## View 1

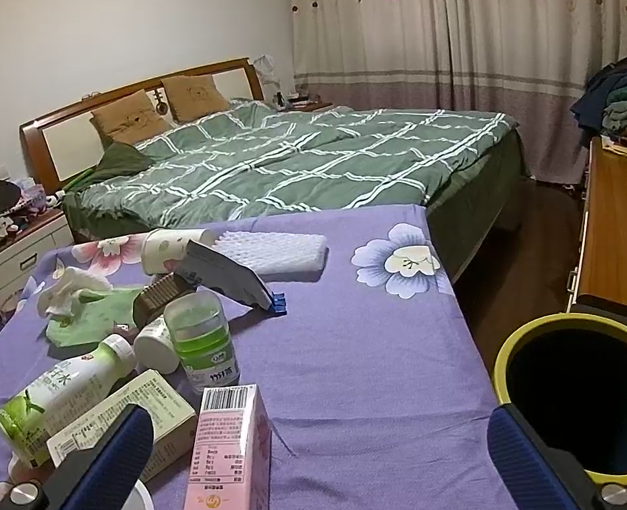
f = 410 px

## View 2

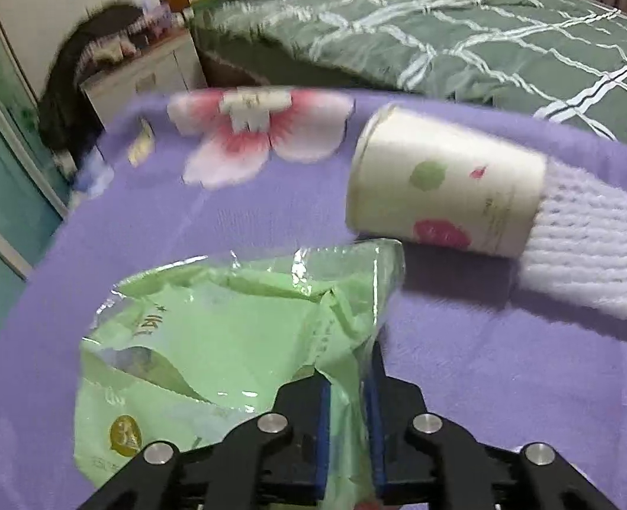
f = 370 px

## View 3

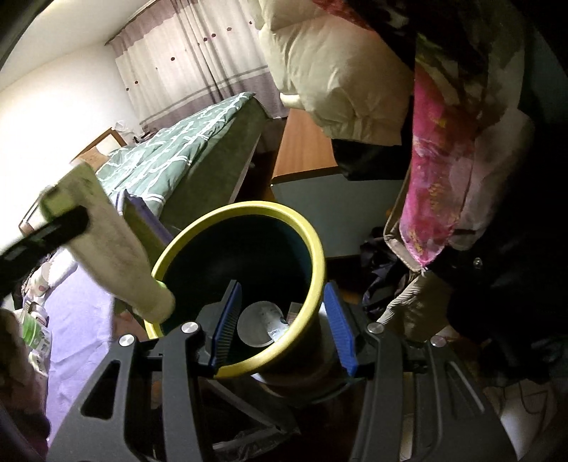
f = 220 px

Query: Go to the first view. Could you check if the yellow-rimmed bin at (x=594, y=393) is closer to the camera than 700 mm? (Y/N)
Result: Y
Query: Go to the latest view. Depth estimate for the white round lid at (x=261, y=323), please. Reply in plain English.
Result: The z-distance from the camera to the white round lid at (x=261, y=323) is 381 mm.
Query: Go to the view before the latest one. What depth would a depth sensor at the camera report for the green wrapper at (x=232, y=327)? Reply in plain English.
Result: The camera depth at the green wrapper at (x=232, y=327) is 131 mm.
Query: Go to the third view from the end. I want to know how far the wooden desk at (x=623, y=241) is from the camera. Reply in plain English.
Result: Relative to the camera, the wooden desk at (x=623, y=241) sits at a depth of 781 mm.
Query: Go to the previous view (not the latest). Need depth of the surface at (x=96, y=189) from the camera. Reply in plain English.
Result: The camera is separated from the surface at (x=96, y=189) by 274 mm.
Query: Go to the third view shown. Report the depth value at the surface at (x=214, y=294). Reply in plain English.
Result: The depth of the surface at (x=214, y=294) is 351 mm.
